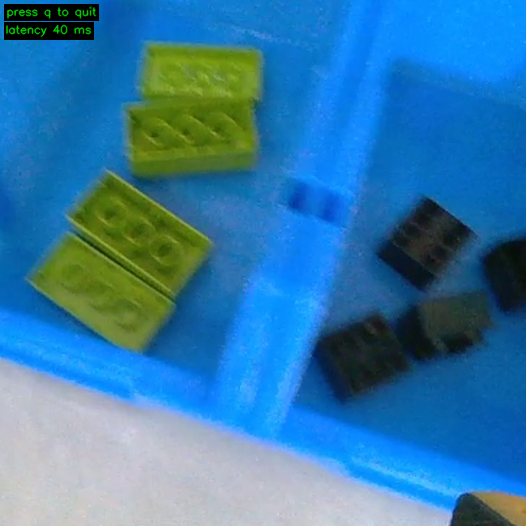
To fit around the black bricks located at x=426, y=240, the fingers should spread 37 mm.
